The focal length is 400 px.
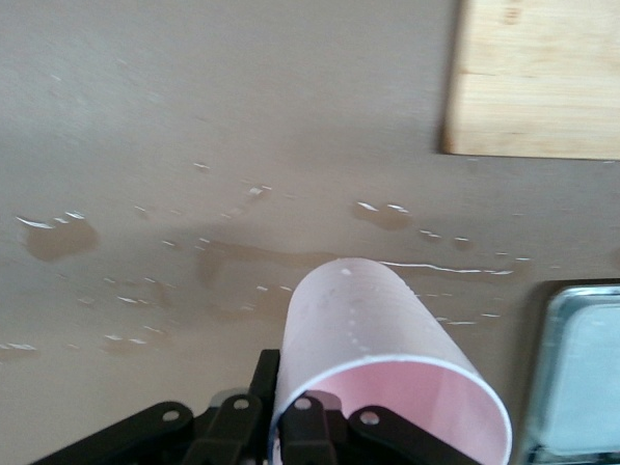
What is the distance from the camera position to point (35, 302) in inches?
11.97

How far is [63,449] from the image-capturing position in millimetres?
98

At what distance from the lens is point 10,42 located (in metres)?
0.255

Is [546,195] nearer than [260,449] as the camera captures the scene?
No

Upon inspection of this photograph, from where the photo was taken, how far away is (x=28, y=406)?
32.9cm

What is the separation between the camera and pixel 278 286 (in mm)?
320

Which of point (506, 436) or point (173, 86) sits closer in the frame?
point (506, 436)

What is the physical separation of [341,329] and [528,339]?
1.007ft

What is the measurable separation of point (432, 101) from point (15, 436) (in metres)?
0.433

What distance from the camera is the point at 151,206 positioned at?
292mm

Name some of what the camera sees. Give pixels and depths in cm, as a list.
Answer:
- pink cup (358, 321): 12.2 cm

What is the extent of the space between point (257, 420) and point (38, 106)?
26.5 centimetres

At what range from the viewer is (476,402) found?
130 millimetres

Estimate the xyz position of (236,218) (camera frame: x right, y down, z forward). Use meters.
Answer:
(-0.055, -0.010, 0.301)

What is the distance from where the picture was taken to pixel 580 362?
0.320 meters

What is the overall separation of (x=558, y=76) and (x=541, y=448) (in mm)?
320

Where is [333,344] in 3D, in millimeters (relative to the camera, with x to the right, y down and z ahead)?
(7, 32, 114)

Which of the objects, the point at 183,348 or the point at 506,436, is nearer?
the point at 506,436
